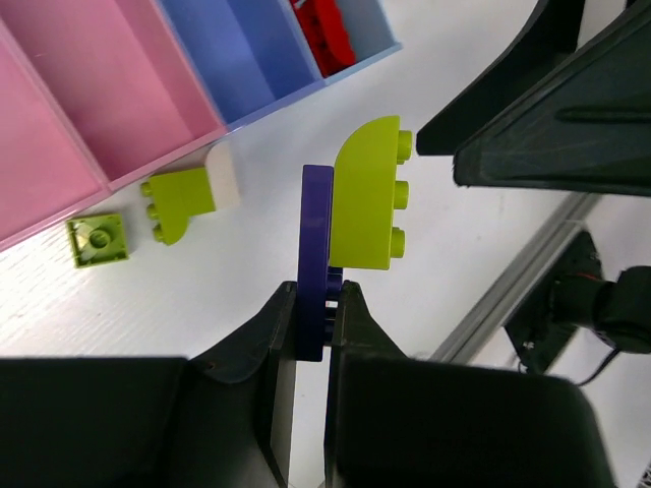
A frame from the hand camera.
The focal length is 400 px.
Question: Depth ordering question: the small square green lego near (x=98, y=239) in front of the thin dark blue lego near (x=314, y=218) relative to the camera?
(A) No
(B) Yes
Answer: A

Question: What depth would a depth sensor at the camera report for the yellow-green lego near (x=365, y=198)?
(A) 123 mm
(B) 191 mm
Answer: A

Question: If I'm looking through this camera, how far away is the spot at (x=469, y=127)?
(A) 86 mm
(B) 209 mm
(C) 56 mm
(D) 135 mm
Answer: B

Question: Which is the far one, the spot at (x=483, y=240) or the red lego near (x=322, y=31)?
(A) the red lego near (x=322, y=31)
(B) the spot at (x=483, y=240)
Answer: B

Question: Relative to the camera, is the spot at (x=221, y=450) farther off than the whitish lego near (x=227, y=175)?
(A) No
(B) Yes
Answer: A

